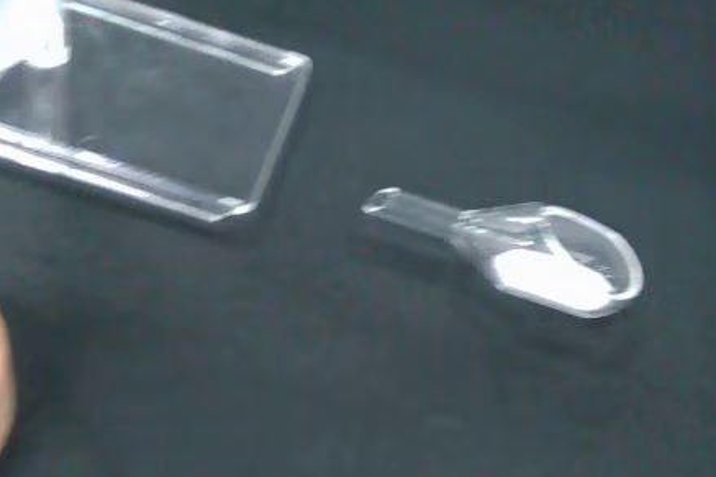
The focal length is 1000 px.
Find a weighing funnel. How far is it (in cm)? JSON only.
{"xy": [526, 254], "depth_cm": 39.1}
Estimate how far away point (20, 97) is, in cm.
39.6
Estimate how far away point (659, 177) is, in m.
0.433
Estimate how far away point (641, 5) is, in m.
0.506
